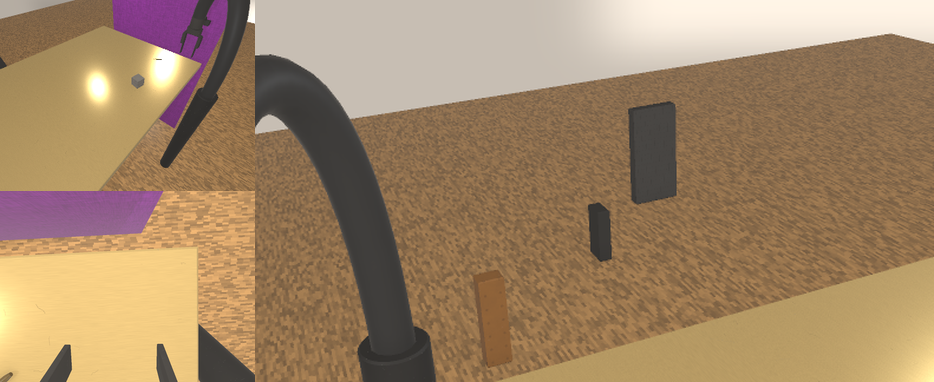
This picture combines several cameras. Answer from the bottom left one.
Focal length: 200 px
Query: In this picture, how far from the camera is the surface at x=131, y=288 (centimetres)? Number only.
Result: 20.0
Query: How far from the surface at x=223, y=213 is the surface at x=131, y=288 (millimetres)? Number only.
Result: 1056
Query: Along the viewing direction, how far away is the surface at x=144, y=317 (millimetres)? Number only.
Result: 204
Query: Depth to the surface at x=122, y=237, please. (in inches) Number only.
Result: 41.9
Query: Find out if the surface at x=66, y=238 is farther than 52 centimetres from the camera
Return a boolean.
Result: True
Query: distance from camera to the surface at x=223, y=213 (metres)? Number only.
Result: 1.048
